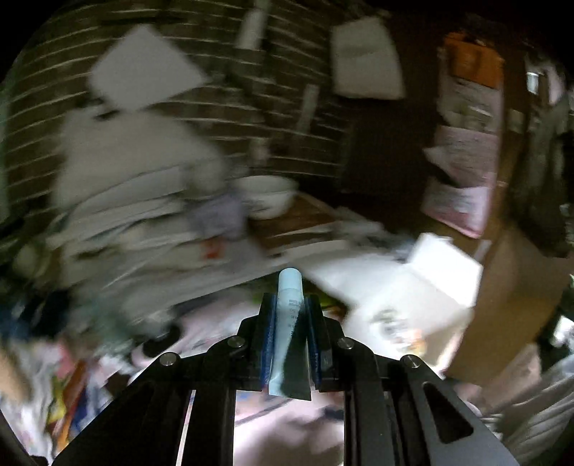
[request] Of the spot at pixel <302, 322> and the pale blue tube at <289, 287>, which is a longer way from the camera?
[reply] Of the spot at pixel <302, 322> and the pale blue tube at <289, 287>, the camera is farther from the pale blue tube at <289, 287>.
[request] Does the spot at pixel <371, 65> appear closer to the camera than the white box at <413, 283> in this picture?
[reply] no
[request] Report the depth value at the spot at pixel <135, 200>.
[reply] From the lens, the spot at pixel <135, 200> is about 27.0 cm away.
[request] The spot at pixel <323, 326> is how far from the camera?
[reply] The distance between the lens and the spot at pixel <323, 326> is 8.9 cm.
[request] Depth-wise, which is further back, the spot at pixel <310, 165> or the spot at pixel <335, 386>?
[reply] Out of the spot at pixel <310, 165> and the spot at pixel <335, 386>, the one further from the camera is the spot at pixel <310, 165>.
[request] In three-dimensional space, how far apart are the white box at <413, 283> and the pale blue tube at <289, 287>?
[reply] The vector from the white box at <413, 283> to the pale blue tube at <289, 287> has a length of 30.3 cm.
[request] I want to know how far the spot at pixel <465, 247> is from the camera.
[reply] From the viewpoint of this photo, the spot at pixel <465, 247> is 46.6 cm away.
